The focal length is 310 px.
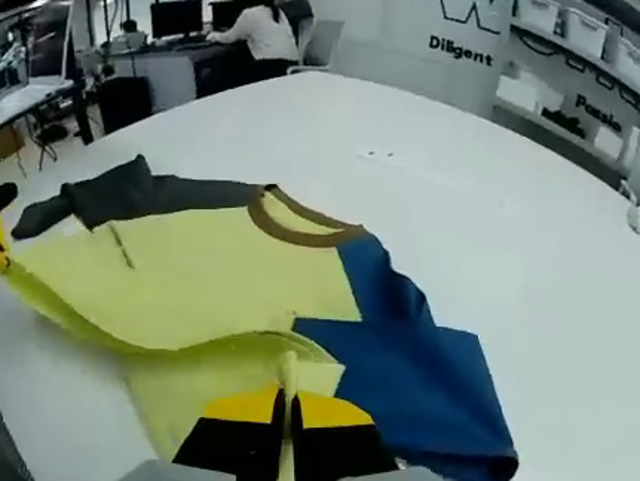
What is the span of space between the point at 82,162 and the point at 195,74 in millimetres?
1766

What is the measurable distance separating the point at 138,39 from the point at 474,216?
3.968m

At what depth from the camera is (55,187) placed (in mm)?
360

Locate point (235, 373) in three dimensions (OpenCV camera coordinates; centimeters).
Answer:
(-5.7, 9.3, 19.9)

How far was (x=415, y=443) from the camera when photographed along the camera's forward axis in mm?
162

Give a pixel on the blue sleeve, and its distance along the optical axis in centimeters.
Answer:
[420,371], 20.3 centimeters

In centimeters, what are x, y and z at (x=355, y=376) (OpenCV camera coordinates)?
(2.7, 9.4, 20.3)

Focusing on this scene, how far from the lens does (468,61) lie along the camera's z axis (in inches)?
79.92

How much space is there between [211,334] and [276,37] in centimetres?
212.0

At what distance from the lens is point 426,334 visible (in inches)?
8.59

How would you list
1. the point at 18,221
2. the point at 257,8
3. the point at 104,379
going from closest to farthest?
the point at 104,379 → the point at 18,221 → the point at 257,8

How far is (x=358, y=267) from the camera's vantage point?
295 mm

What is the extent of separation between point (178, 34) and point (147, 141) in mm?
2622

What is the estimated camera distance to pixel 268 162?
1.467 feet

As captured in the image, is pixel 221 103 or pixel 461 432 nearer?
pixel 461 432

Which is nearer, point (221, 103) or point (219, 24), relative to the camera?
point (221, 103)

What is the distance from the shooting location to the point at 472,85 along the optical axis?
6.951ft

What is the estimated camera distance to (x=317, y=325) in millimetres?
240
